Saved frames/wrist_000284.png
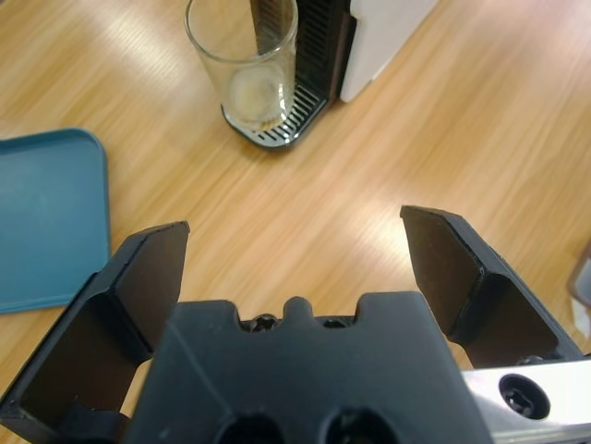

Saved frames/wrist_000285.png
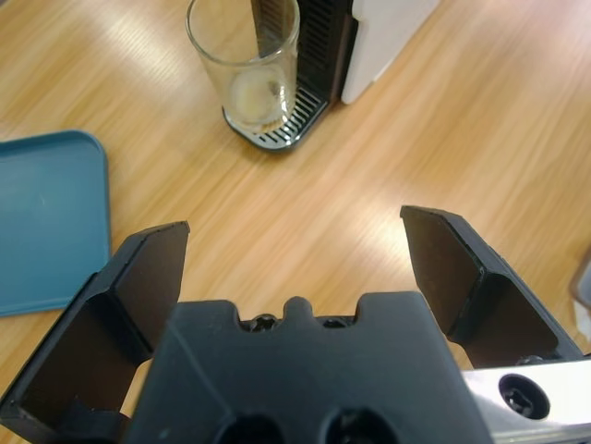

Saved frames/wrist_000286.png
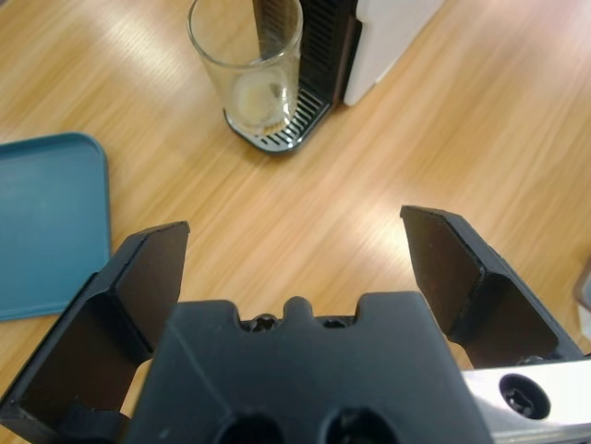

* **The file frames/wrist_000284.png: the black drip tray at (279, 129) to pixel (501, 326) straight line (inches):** 9
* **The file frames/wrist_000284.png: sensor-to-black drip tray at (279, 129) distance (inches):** 10
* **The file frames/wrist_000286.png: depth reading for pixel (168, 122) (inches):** 11
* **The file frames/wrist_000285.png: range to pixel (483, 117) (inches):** 11
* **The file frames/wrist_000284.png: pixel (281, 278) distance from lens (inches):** 10
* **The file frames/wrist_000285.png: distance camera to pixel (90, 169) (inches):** 10
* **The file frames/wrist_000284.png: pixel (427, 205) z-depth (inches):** 10
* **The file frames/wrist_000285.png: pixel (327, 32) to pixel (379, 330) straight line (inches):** 8
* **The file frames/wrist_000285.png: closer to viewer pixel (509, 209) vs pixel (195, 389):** pixel (195, 389)
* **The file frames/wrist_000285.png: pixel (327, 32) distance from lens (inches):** 8
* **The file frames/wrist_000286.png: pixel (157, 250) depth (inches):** 4
